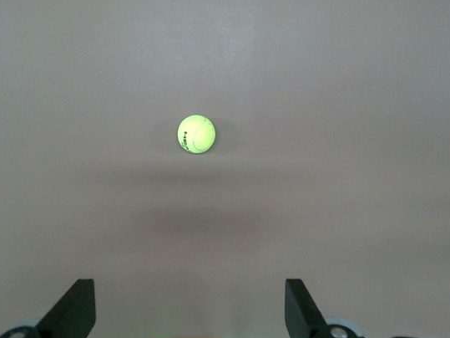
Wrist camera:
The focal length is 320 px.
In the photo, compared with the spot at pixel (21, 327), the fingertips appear higher.
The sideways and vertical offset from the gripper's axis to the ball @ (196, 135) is 15 mm left and 73 mm up.
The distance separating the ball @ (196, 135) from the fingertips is 395 mm.
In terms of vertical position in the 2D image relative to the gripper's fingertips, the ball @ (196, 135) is further up.
